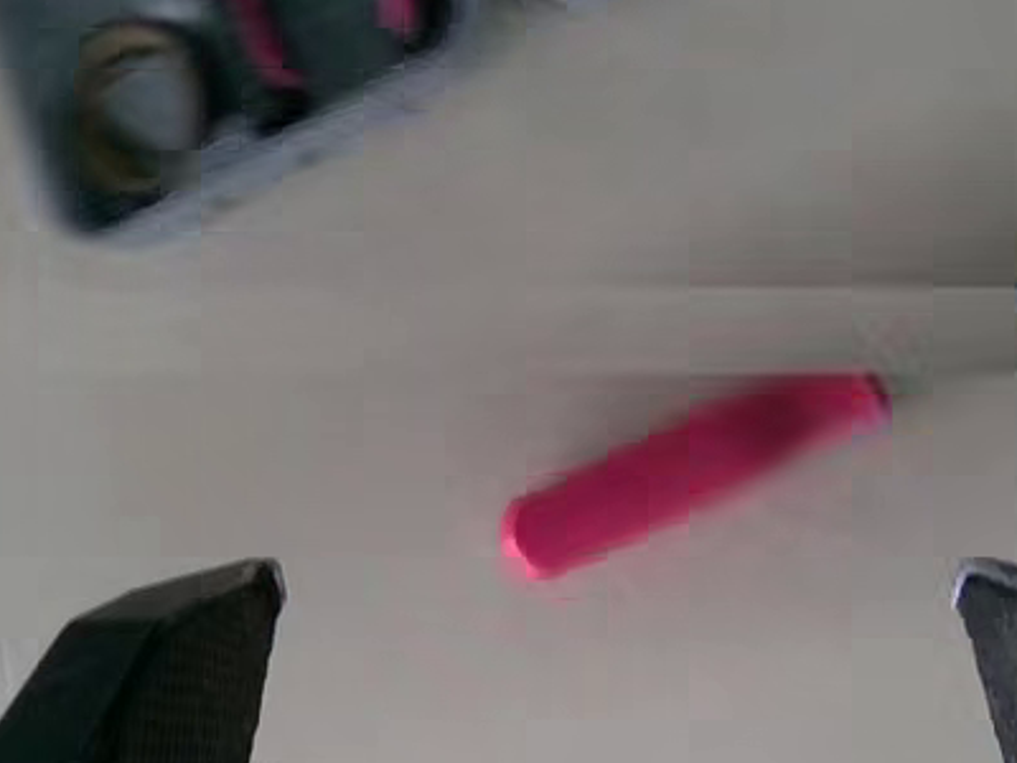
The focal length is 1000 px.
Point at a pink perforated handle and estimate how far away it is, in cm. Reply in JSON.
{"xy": [687, 466], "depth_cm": 22.1}
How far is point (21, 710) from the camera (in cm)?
6.5
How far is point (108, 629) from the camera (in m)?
0.073
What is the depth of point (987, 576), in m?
0.098
